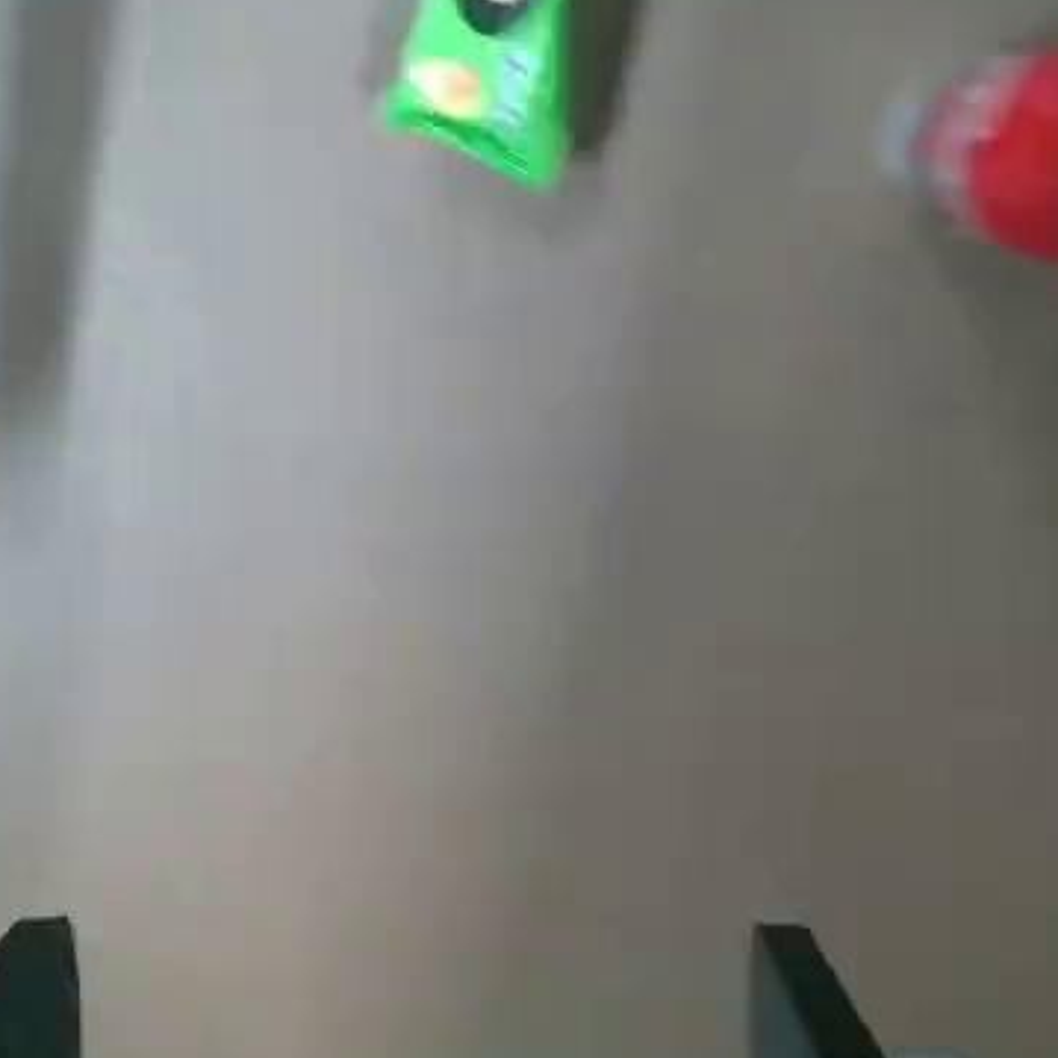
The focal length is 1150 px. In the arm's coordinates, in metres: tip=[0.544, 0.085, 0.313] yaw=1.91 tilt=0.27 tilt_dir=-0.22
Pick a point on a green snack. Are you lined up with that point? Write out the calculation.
Green snack: pixel (475, 86)
Going straight down, the gripper lands at: (579, 407)
Error right in the image ≈ -0.033 m
Error up in the image ≈ 0.116 m
Image right, in the arm's axes = (cos(yaw), sin(yaw)) = (cos(1.91), sin(1.91)) = (-0.333, 0.943)
Image up, in the arm's axes = (-sin(yaw), cos(yaw)) = (-0.943, -0.333)
Move = error right × image right + error up × image up = -0.033 × (-0.333, 0.943) + 0.116 × (-0.943, -0.333) = (-0.098, -0.070) m
Goal = tip + move = (0.544, 0.085) + (-0.098, -0.070) = (0.446, 0.015) m
Length of the move = √((-0.098)² + (-0.070)²) = 0.120 m
Lined up (within 0.02 m)? 0.120 ≥ 0.02, so no
